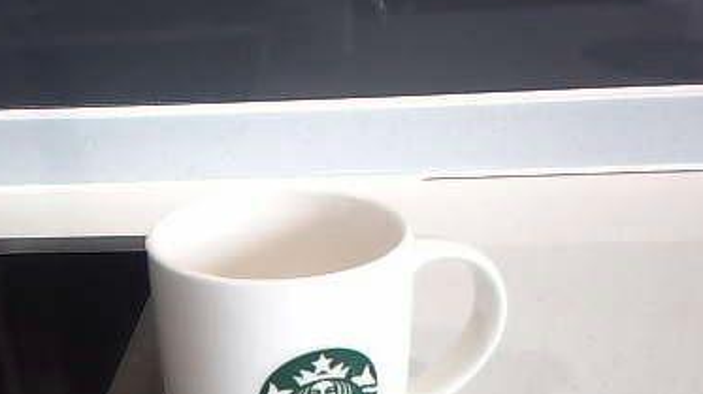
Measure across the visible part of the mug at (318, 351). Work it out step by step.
Real size ≈ 12.0 cm
Endpoints: (163, 372), (503, 327)
Apparent size = √((503 − 163)² + (372 − 327)²) = 343 px
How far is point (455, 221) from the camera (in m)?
0.52
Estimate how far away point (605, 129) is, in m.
0.58
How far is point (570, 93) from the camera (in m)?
0.59
